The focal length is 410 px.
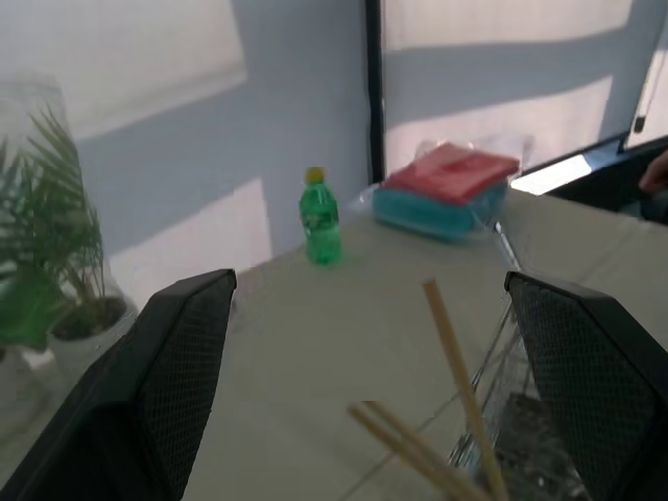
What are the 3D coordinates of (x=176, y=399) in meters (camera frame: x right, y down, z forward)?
(-0.026, 0.024, 0.069)

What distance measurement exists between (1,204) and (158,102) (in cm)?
35.6

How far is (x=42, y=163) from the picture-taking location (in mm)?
417

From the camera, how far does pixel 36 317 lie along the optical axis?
445 millimetres

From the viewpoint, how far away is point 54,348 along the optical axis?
444 mm

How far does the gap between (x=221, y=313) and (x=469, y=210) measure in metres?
0.609

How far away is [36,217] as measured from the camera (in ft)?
1.324

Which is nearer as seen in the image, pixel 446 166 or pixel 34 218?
pixel 34 218

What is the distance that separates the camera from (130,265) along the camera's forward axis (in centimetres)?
73.4

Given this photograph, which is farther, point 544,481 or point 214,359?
point 544,481

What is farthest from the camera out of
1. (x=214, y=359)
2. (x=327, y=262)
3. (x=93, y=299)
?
(x=327, y=262)

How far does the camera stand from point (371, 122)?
99.6 centimetres

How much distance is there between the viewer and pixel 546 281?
0.090 meters

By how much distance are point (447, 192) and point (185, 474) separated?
0.641 meters

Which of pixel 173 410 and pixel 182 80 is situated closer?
pixel 173 410

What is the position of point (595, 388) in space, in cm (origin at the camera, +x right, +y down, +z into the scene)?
(4.5, 2.3, 7.0)

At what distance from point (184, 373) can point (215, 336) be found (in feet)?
0.056

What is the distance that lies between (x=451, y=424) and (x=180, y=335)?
377mm

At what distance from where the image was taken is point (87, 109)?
2.021 feet

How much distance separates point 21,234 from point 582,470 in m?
0.492

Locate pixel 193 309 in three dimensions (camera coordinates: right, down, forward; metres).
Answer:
(-0.026, 0.010, 0.077)

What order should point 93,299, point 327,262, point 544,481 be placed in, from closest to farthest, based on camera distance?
1. point 544,481
2. point 93,299
3. point 327,262

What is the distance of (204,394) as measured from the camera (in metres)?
0.080
